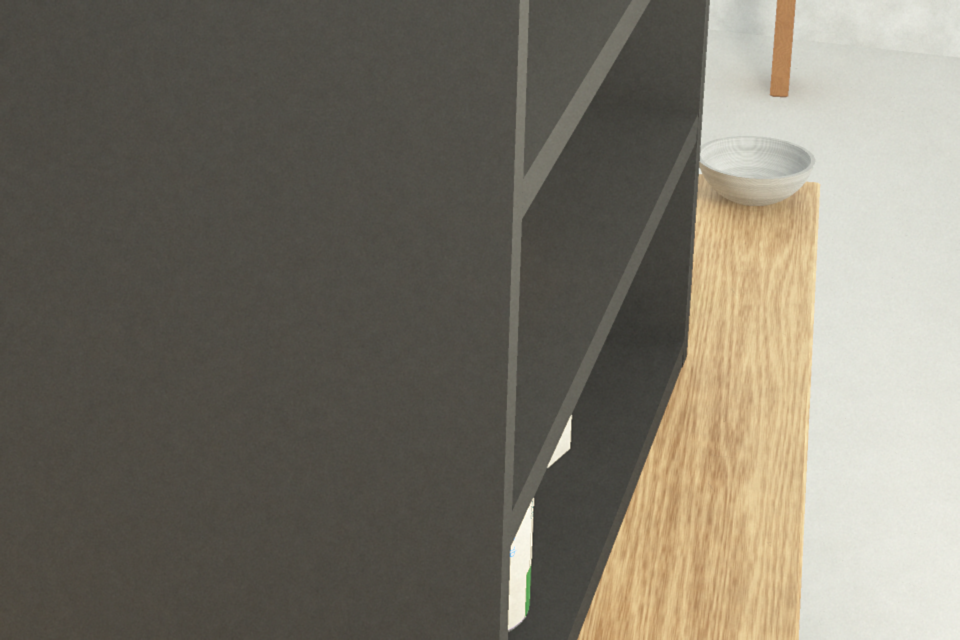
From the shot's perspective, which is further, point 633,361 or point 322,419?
point 633,361

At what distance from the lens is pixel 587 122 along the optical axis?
1480 millimetres

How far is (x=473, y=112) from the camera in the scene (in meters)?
0.970

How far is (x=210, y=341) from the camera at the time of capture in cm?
103.8

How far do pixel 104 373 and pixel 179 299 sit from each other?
5.0cm

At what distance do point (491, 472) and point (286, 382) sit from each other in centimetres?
9.1

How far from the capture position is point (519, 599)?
1.245 metres

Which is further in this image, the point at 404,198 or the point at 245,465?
the point at 245,465

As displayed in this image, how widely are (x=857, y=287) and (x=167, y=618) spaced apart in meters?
2.521

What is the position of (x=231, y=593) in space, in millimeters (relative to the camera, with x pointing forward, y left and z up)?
(1086, 105, -116)

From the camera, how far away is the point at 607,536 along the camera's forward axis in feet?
4.399

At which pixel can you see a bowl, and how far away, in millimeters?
[755, 168], 1845 millimeters

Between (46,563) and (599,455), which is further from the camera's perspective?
(599,455)

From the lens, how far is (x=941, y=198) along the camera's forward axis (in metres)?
3.833

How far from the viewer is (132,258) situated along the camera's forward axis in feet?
3.381

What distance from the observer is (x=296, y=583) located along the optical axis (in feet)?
3.530

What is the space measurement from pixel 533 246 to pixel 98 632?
1.079 ft

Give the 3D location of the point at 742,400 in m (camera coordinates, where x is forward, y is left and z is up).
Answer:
(1.527, -0.156, -0.048)
